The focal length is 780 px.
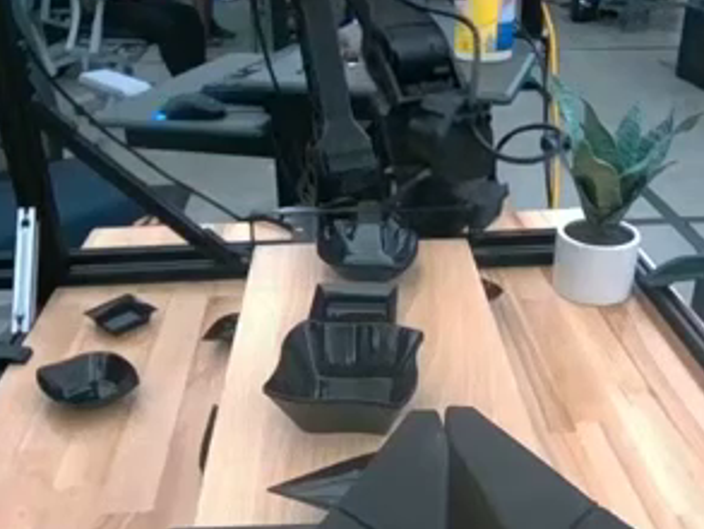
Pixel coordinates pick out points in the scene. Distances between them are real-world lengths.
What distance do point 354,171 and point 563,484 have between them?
83.3cm

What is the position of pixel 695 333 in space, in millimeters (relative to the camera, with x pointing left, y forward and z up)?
(-368, 817, -74)

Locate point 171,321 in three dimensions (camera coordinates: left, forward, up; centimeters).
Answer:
(20.5, 89.3, -6.6)

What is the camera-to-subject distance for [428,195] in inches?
30.11

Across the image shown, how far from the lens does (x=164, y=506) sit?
624 millimetres

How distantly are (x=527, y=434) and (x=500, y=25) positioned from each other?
106.6cm

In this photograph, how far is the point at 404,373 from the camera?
1.520 feet

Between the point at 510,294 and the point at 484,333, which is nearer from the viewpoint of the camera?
the point at 484,333

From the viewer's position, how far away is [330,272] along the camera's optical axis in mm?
666

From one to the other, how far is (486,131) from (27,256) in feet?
1.799

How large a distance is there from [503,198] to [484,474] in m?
0.704

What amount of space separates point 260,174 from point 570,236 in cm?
220.5

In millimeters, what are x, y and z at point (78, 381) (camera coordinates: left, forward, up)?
(263, 749, -113)

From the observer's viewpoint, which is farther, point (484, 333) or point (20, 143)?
point (20, 143)

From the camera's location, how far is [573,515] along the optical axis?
7.1 cm

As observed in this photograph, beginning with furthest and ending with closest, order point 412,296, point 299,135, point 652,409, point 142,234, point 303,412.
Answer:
point 299,135, point 142,234, point 652,409, point 412,296, point 303,412

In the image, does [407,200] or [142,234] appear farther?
[142,234]

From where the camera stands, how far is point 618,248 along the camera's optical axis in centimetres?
87.9

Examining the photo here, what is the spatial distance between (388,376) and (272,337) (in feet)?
0.443

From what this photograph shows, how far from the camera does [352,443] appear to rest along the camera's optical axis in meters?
0.454

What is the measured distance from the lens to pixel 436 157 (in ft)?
2.311

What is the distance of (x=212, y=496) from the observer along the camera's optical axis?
0.424 meters

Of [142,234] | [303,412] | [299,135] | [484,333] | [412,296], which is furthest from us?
[299,135]
